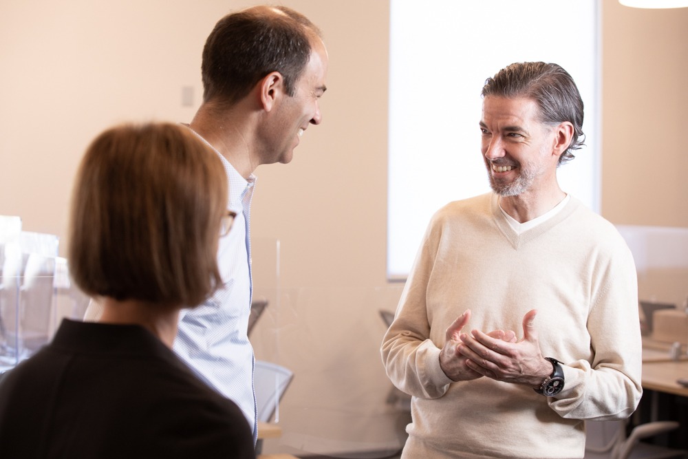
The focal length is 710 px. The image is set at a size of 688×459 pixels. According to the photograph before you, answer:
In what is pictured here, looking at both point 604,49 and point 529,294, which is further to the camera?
point 604,49

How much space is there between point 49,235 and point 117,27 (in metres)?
1.37

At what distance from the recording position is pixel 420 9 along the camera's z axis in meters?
5.00

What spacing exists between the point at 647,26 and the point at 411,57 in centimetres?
203

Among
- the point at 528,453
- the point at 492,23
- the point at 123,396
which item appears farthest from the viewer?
the point at 492,23

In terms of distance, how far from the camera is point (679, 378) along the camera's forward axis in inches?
151

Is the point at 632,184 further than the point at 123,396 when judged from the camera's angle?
Yes

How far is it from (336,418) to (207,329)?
7.21 ft

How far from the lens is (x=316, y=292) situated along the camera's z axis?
3.24 m

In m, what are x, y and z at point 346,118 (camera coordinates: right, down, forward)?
(0.02, -0.75, 4.80)

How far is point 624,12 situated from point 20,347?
16.4 feet

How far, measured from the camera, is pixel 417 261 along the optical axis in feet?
6.21

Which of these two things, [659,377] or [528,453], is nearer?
[528,453]

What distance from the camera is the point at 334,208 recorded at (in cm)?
476

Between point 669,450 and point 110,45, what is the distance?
3812mm

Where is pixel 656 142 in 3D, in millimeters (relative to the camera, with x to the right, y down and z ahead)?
(2454, -686, 5586)

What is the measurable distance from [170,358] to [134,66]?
12.7ft

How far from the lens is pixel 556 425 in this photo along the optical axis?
169 centimetres

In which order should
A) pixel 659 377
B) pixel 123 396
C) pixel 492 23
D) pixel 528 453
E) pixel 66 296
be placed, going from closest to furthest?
pixel 123 396, pixel 528 453, pixel 66 296, pixel 659 377, pixel 492 23

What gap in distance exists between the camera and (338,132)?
4.78m

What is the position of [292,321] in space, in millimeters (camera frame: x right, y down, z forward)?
(-230, 411, 3195)

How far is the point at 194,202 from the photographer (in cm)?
75

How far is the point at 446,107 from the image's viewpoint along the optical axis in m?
5.11
